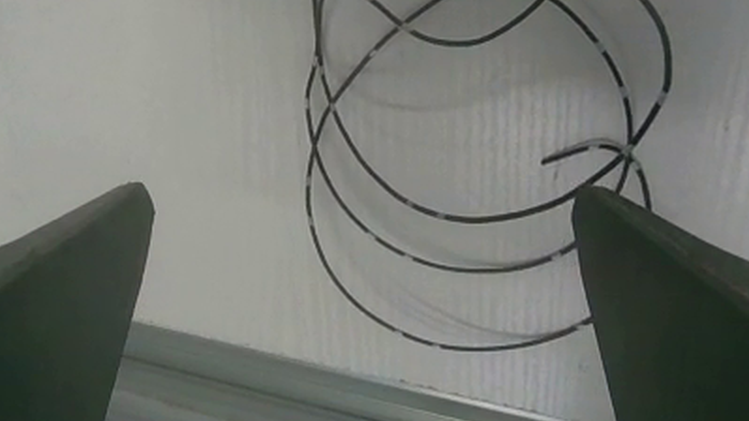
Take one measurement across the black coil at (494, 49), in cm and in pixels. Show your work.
True size ≈ 10.2 cm
Endpoints: (313, 51), (670, 49)
Size in pixels = sqrt((670 - 313)^2 + (51 - 49)^2) = 357 px
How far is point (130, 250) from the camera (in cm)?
14.0
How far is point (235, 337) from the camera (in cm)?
27.9
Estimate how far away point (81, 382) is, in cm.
11.6
